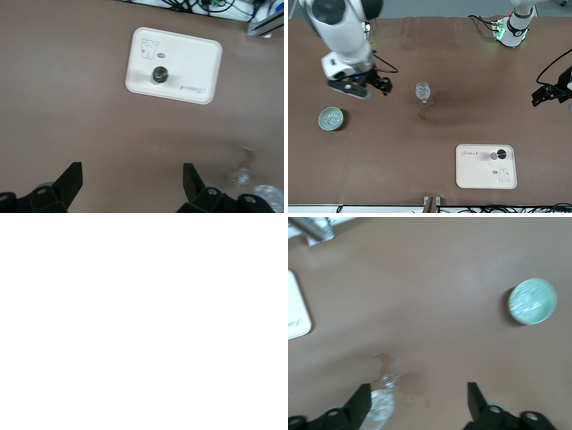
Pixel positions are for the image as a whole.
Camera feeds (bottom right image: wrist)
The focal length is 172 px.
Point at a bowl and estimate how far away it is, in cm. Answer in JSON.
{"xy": [550, 312], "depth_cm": 52.3}
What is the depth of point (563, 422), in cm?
60.5
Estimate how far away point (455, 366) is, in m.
0.585
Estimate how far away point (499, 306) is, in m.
0.571
